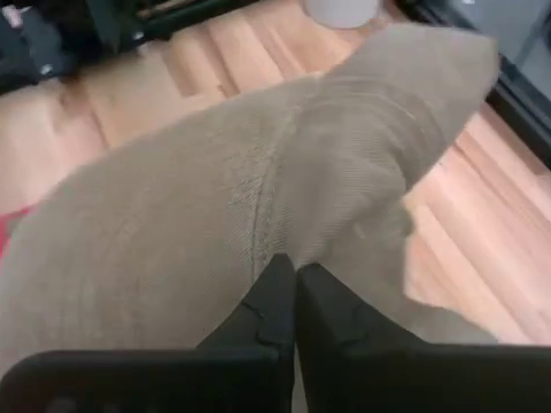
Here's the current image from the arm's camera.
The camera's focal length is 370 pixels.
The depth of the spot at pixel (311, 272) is 3.6 inches.
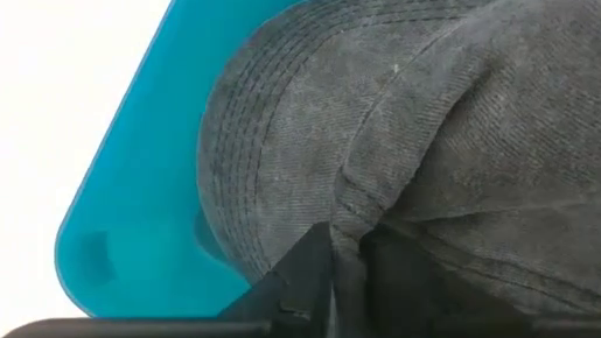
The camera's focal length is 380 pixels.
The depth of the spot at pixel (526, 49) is 3.4 inches.
